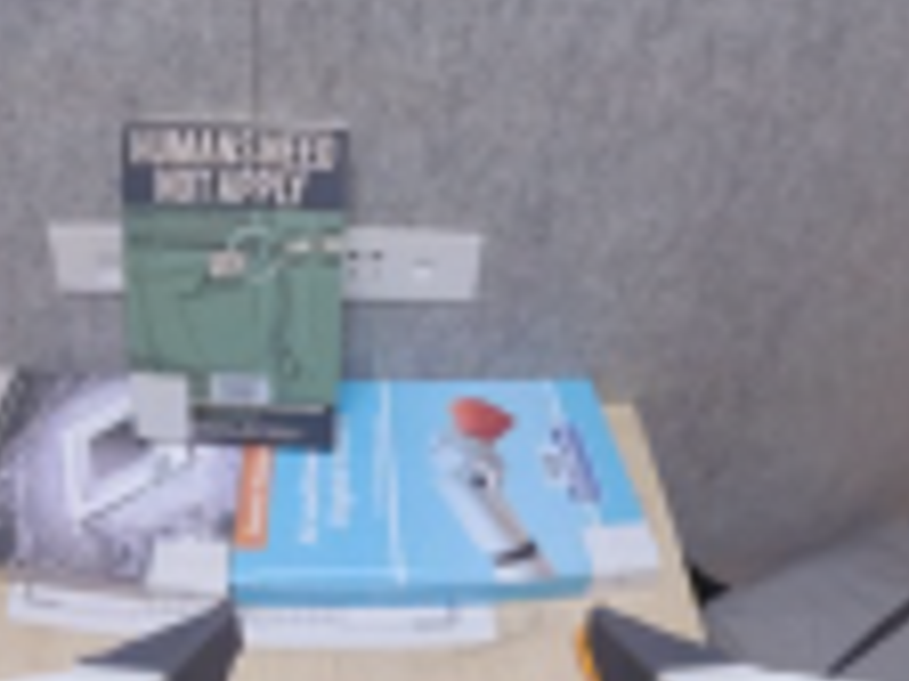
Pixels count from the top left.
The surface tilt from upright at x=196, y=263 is 16 deg.
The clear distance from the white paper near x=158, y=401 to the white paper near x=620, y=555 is 26.3 cm.
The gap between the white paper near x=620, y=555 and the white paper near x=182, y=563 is 21.4 cm.
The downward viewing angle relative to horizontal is 35 deg.
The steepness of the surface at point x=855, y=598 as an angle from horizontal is 14 deg.
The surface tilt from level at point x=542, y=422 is 2 deg.
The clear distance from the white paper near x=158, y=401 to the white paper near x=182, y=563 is 7.9 cm.
